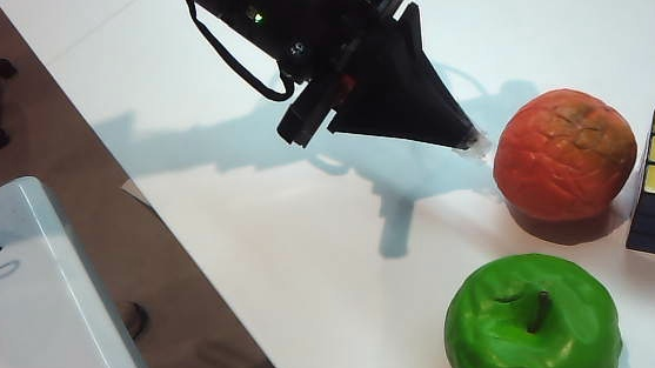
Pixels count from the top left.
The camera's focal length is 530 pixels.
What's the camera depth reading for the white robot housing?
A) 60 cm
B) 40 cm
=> B)
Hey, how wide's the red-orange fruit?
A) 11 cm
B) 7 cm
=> B)
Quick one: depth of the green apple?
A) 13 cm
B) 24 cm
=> B)
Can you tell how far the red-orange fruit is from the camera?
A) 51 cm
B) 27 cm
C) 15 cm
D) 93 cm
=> B)
